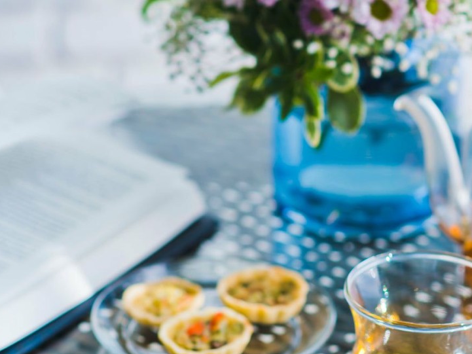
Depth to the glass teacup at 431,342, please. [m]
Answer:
About 0.572 m.
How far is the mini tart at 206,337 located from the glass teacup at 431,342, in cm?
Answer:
About 13.9 cm.
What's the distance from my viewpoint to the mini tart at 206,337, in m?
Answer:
About 0.658 m.
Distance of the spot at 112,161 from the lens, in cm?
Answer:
About 78.8 cm.
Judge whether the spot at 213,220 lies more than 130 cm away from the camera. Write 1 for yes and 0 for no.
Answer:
0
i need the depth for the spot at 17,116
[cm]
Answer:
About 78.4 cm.
